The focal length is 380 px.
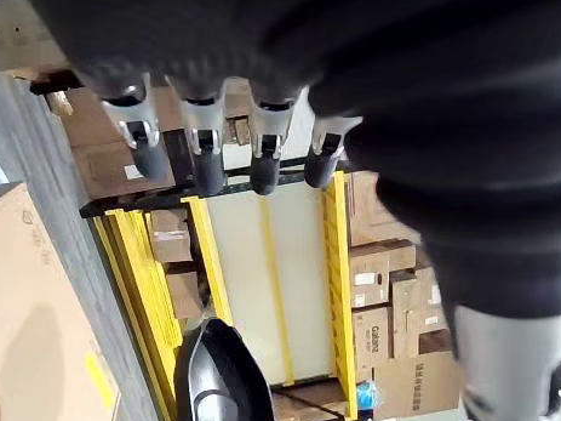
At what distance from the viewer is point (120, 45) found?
0.090m

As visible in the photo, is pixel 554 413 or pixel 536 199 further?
pixel 554 413

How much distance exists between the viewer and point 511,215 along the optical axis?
9.5cm

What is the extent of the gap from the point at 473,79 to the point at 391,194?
1.97 inches

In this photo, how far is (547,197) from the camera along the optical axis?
9.1cm

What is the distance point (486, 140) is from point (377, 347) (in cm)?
212.2

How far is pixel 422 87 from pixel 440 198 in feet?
0.101

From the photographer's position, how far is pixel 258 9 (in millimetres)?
75

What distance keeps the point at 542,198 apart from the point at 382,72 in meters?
0.046

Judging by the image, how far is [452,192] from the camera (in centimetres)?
9.7

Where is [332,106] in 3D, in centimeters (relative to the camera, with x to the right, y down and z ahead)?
(1.2, -2.4, 9.4)

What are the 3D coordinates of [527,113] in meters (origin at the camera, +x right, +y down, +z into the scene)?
(0.043, -0.017, 0.073)

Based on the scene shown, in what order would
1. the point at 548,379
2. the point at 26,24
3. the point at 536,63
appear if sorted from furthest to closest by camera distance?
the point at 26,24 → the point at 548,379 → the point at 536,63

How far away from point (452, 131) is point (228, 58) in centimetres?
5.1

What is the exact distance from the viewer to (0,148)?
43.75 inches

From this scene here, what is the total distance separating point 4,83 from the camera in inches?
47.80

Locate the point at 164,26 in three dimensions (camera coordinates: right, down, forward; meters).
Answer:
(-0.024, -0.038, 0.084)

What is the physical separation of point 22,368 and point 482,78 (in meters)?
0.442

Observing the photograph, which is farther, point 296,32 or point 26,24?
point 26,24

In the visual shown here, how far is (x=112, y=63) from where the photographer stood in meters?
0.095

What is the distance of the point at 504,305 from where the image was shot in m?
0.113

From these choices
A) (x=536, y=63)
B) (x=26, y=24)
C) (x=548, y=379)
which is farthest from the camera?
(x=26, y=24)

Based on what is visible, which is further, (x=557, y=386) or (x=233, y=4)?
(x=557, y=386)
